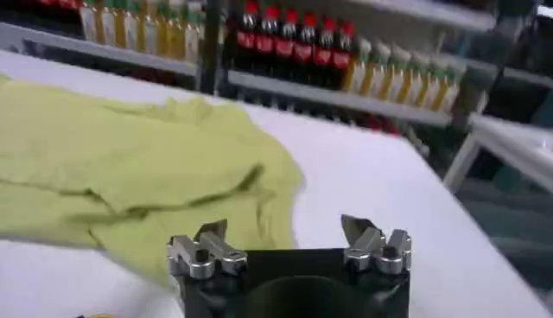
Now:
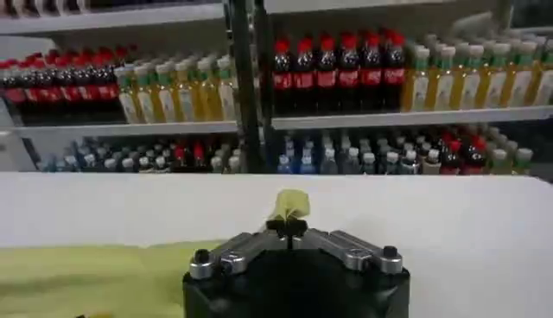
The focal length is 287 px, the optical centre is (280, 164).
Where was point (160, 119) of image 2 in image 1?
[120, 45]
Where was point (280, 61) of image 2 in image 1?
[246, 21]
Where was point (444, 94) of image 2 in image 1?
[375, 86]
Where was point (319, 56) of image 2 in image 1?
[282, 26]
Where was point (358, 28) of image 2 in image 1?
[321, 13]
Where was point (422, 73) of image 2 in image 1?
[363, 64]
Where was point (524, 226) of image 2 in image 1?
[381, 159]
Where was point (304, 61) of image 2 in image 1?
[268, 27]
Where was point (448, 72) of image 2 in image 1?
[382, 68]
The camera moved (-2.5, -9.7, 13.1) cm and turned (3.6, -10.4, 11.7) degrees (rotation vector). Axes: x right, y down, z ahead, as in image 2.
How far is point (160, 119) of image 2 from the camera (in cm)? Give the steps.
Same point in image 1: (120, 45)
Lens distortion: small
Corrected for the turn = (120, 45) rotated by (-3.6, 10.4, -11.7) degrees = (168, 100)
Disparity in y = 100 - 119 = -19 px
Pixels from centre = 100 - 164 = -64 px
Depth = (focal length * move down - pixels from centre * move ahead) / disparity = (287 * (-9.7) - (-64) * 13.1) / (-19) = (-2783.9 - (-838.4)) / (-19) = -1945.5 / (-19) = 102.4 cm
